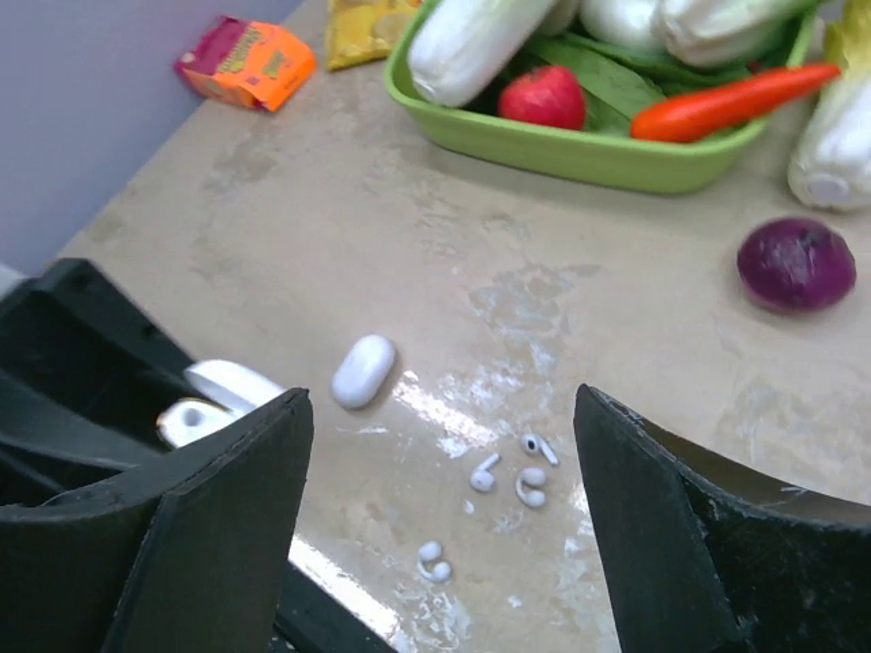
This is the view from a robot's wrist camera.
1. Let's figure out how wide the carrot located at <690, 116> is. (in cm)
3.1 centimeters.
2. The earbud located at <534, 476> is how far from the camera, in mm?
384 millimeters.
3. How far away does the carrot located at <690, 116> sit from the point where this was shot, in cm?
41.2 centimeters.
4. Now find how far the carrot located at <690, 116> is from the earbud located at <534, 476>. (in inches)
11.9 inches.
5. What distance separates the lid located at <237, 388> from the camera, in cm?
21.0 centimeters.
